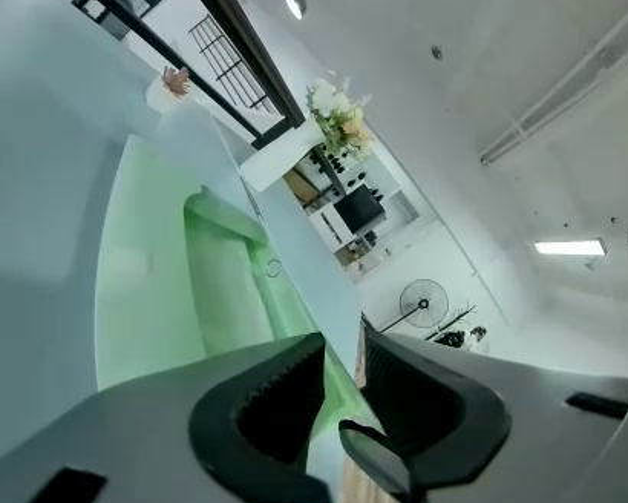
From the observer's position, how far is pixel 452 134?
3263 mm

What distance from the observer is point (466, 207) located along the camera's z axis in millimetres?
3323

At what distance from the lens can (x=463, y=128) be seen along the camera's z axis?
3210mm

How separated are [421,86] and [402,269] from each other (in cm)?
337.6

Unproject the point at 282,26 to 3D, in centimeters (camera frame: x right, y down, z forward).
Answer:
(-88.2, -506.4, 386.0)

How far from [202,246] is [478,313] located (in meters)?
4.415

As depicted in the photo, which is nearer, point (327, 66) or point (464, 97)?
point (464, 97)

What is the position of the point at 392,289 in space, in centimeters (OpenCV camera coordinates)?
(130.3, 65.0, 372.9)

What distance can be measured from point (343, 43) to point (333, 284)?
5.036 meters

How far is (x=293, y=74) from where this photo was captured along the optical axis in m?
3.940

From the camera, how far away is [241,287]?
0.963 ft

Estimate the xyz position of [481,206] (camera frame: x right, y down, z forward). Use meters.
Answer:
(2.831, -0.708, 3.259)

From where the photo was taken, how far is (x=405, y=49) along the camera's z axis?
3.061 meters

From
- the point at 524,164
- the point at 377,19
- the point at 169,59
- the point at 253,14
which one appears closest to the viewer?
the point at 169,59

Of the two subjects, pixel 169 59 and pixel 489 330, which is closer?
pixel 169 59

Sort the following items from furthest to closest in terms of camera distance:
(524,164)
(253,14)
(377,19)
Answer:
(253,14) → (377,19) → (524,164)

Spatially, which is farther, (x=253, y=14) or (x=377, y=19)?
(x=253, y=14)

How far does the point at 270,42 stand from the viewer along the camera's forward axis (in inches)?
157.20

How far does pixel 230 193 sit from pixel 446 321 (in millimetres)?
4091

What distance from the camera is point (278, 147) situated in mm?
561

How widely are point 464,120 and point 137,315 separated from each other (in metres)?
4.549

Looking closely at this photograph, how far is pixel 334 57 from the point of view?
3.582 meters

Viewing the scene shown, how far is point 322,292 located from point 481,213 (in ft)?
12.923
